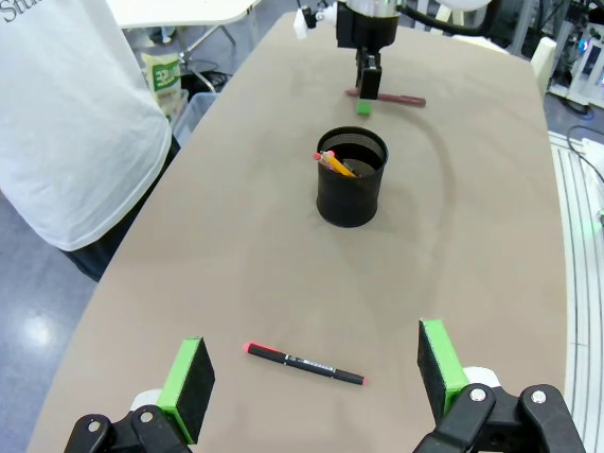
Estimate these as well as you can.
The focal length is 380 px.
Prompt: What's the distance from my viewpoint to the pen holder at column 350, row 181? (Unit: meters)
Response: 0.42 m.

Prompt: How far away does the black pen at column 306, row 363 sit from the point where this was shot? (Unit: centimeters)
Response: Approximately 39 cm.

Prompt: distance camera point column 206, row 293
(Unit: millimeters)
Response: Depth: 452 mm.

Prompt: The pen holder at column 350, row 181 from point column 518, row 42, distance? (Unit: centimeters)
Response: Straight line: 236 cm.

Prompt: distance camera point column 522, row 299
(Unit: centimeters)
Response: 43 cm from the camera.

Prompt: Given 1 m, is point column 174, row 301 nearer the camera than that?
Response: yes

